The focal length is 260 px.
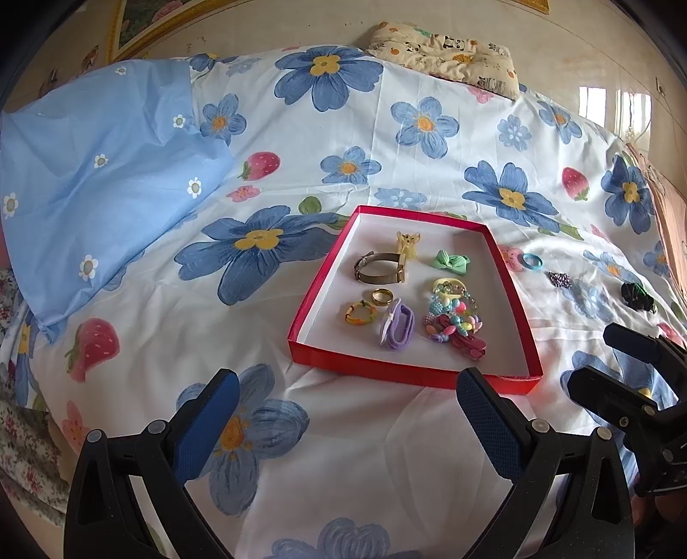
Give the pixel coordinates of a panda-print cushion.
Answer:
[451, 52]

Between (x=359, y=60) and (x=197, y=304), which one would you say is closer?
(x=197, y=304)

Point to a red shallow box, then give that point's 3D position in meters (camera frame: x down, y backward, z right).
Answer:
(498,292), at (0.001, -0.303, 0.189)

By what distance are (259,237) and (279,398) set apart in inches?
12.32

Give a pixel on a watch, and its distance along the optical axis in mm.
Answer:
(380, 268), 349 mm

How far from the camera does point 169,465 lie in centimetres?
5.0

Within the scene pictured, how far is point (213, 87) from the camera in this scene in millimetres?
589

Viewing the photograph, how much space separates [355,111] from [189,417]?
72.7 cm

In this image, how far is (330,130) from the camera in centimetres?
61.6

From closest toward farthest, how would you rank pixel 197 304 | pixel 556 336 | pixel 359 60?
pixel 556 336, pixel 197 304, pixel 359 60

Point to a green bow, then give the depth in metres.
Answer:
(450, 261), 0.354 metres

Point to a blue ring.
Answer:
(531, 261)

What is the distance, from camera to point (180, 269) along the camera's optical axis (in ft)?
1.278

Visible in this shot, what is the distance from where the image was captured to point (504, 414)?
7.0 centimetres

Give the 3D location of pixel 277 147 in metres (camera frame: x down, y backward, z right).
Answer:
(-0.399, -0.653, -0.196)

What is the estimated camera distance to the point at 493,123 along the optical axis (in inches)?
22.08

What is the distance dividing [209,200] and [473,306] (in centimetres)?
63.4

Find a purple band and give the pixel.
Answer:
(397, 329)

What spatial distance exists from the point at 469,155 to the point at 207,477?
813 millimetres

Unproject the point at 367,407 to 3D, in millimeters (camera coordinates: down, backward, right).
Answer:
(94, -206, 16)

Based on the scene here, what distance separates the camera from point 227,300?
32.7cm

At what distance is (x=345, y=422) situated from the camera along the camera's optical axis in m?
0.199

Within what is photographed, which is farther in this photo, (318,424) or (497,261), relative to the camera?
(497,261)
